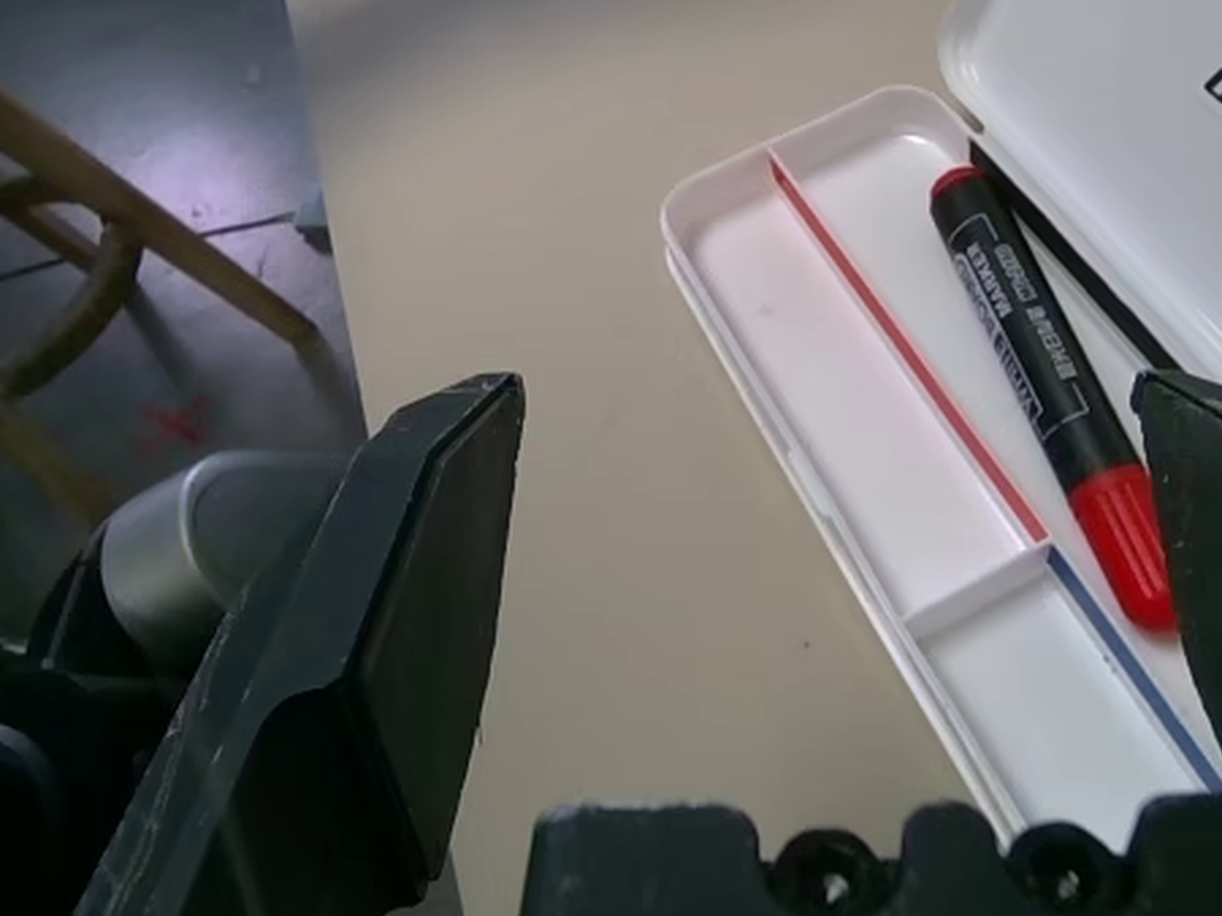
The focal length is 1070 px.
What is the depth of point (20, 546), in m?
1.320
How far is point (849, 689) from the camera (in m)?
0.220
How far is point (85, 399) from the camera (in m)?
1.433
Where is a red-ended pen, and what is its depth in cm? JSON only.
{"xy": [1096, 462], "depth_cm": 22.3}
